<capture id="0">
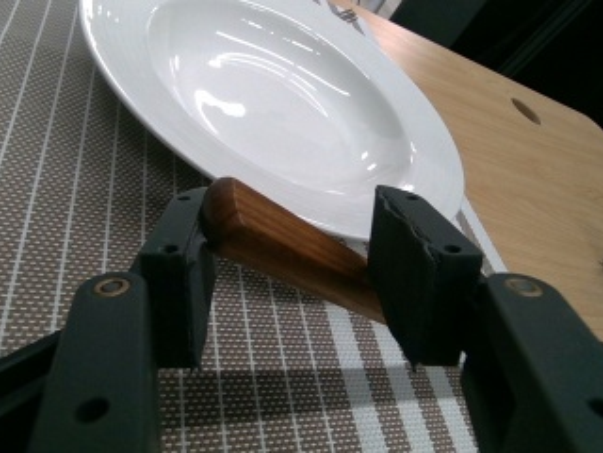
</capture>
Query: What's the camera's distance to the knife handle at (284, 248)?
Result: 95 millimeters
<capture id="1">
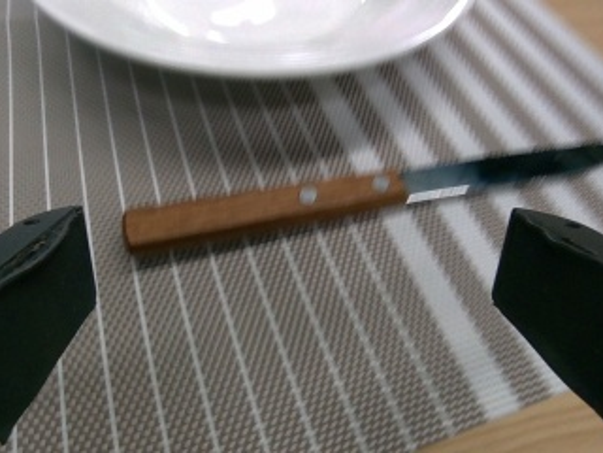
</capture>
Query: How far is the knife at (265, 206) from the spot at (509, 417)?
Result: 97 millimeters
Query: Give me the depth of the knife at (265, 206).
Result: 137 millimeters
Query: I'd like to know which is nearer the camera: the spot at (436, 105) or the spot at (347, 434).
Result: the spot at (347, 434)
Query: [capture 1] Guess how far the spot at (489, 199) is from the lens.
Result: 163 millimeters
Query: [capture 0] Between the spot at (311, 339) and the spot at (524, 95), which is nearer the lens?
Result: the spot at (311, 339)
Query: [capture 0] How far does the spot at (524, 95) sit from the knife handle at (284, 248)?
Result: 618 millimeters
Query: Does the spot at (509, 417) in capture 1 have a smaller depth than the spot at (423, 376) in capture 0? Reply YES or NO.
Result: YES
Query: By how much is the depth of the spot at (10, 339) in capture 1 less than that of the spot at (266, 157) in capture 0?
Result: 145 millimeters
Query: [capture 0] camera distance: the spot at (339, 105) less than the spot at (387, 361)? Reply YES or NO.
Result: NO
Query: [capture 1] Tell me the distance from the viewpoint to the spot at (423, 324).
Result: 134 millimeters
